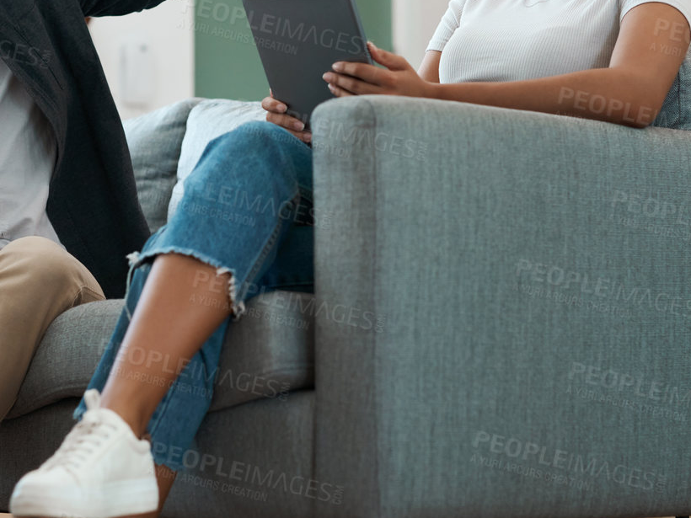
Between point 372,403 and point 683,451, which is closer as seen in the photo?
point 372,403

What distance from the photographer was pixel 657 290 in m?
1.59

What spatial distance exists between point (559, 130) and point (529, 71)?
13.2 inches

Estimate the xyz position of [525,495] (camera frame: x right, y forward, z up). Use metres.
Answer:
(0.18, 1.44, -0.24)

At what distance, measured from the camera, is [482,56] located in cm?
186

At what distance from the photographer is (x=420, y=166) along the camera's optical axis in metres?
1.37

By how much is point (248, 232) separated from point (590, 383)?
1.32ft

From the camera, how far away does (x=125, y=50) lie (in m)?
4.15

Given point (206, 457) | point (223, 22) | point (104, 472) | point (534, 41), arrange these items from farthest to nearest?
point (223, 22), point (534, 41), point (206, 457), point (104, 472)

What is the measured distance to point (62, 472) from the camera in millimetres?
1220

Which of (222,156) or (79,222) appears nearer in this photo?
(222,156)

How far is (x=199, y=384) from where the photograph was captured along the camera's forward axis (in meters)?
1.39

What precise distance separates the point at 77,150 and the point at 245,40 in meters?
2.72

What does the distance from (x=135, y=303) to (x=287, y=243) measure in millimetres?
183

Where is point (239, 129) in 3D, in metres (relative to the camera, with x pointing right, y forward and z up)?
(-0.11, 1.48, 0.14)

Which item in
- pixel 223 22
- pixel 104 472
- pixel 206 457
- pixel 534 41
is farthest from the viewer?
pixel 223 22

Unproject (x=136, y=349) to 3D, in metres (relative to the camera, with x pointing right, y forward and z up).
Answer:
(-0.20, 1.35, -0.09)

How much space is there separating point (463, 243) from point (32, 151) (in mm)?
781

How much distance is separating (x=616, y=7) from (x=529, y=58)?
4.9 inches

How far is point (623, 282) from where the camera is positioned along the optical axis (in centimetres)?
155

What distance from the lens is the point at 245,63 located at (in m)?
4.60

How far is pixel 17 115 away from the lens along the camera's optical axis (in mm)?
1929
